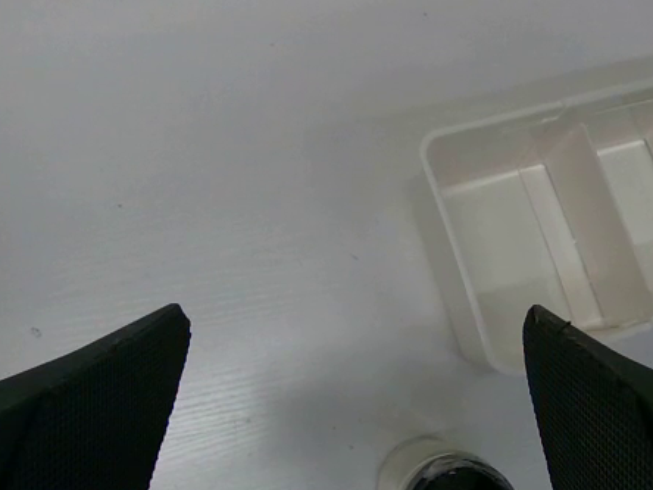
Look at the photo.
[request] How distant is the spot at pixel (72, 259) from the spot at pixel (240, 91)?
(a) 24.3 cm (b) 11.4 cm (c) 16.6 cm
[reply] (c)
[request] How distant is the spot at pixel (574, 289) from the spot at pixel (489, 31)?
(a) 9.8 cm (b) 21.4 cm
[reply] (b)
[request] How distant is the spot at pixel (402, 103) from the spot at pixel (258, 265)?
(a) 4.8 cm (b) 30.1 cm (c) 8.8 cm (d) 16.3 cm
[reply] (d)
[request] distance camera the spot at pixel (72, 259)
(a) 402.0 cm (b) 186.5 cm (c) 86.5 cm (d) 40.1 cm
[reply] (d)
